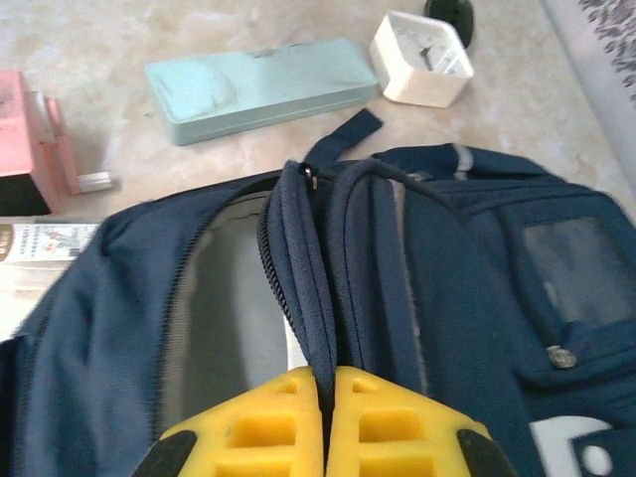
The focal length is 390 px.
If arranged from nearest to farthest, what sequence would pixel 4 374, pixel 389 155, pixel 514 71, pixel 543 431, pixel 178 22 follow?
pixel 4 374 → pixel 543 431 → pixel 389 155 → pixel 178 22 → pixel 514 71

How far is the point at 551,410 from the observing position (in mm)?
220

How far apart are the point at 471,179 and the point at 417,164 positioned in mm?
45

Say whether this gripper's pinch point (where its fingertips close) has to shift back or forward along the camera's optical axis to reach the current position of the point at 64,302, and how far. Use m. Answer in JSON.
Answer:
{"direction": "forward", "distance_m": 0.069}

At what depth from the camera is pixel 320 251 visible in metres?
0.10

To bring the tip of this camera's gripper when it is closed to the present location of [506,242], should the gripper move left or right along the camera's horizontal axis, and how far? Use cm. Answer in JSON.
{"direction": "right", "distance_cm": 12.6}

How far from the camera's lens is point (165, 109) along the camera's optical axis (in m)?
0.28

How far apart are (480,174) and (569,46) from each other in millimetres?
392

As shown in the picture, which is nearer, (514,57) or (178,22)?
(178,22)

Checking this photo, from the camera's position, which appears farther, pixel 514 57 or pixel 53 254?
pixel 514 57

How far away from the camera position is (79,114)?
0.949 ft

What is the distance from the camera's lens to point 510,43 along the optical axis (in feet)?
1.67

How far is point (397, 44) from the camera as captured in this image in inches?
14.53

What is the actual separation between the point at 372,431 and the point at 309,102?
306 mm

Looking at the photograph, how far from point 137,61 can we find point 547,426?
1.292 feet

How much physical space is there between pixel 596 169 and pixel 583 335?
0.28m

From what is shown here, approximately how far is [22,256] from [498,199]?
30.1 cm

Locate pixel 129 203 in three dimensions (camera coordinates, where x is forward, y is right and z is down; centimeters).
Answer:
(26.9, -13.1, -2.7)

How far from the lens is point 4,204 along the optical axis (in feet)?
0.72

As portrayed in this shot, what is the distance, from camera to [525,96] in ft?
1.52

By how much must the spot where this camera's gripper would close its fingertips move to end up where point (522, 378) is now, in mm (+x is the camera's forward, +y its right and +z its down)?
(129, 116, 42)

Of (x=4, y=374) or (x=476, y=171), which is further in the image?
(x=476, y=171)

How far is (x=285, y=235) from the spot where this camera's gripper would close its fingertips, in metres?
0.04

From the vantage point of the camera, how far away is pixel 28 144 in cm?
21.3

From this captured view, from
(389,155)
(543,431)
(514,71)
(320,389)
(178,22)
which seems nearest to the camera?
(320,389)

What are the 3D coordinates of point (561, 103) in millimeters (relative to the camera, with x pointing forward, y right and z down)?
(478, 301, -172)

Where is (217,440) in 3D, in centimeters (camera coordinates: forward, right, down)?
(6.2, -1.6, 3.1)
